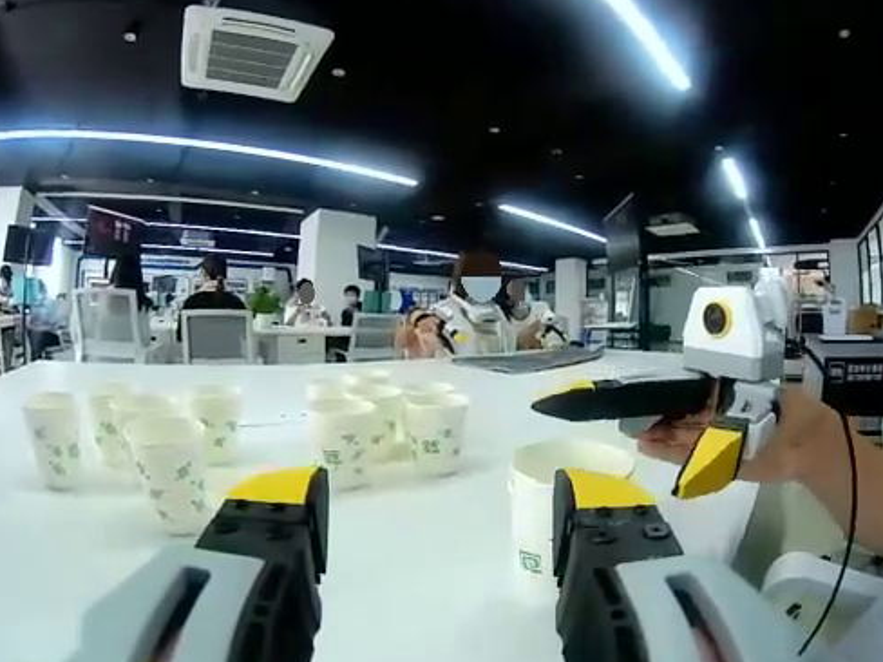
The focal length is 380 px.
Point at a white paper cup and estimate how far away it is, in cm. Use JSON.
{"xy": [431, 418], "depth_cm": 37.4}
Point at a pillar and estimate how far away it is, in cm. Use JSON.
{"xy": [332, 234], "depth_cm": 573.6}
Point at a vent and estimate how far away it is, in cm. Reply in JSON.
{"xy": [234, 51], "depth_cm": 173.2}
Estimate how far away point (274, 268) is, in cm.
572.0
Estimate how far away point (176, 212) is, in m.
4.83
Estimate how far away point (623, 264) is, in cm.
191.5
